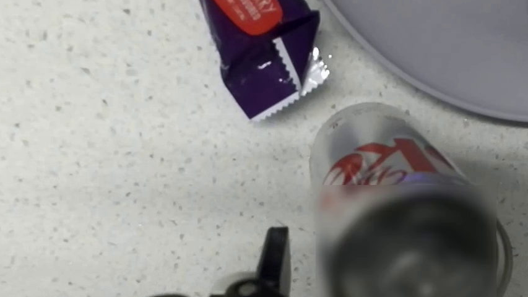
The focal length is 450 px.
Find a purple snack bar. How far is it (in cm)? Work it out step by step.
Location: (264, 54)
Edges: (216, 50), (320, 19)
Apparent span = sqrt((320 - 216)^2 + (50 - 19)^2) = 109 px
True span: about 4.2 cm
Distance from the camera = focal length * true span / apparent span = 450 * 4.2 / 109 = 17.3 cm
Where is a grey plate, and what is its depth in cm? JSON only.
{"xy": [483, 80], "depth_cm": 20.2}
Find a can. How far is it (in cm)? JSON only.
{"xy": [380, 154], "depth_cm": 15.1}
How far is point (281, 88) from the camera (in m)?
0.186
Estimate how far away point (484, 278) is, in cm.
13.3
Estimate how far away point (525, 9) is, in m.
0.197
